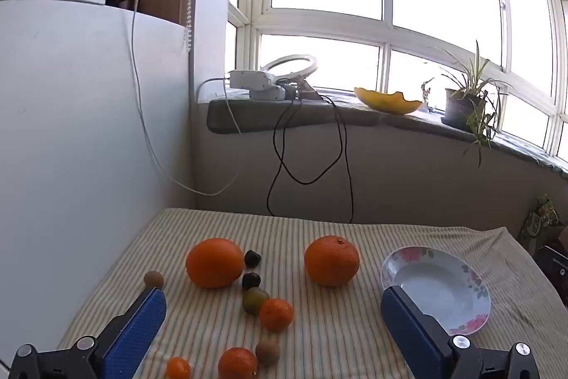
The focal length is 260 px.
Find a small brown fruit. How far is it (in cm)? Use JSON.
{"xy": [268, 352], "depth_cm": 22.5}
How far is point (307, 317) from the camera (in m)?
0.288
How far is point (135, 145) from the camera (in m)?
0.381
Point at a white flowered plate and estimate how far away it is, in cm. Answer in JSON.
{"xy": [446, 289], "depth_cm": 30.8}
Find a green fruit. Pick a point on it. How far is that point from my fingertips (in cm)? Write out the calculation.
Where the fingertips would meet: at (273, 280), depth ≈ 13.1 cm
Green fruit: at (254, 296), depth ≈ 28.6 cm
Forward = object depth - fingertip depth = 28.6 - 13.1 = 15.5 cm
Right of the fingertips ≈ -2.2 cm
Down from the fingertips ≈ 6.2 cm
Total distance = √(forward² + right² + down²) = √(15.5² + (-2.2)² + 6.2²) = 16.8 cm
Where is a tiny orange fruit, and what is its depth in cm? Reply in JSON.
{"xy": [275, 315], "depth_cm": 25.9}
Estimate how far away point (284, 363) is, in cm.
23.1
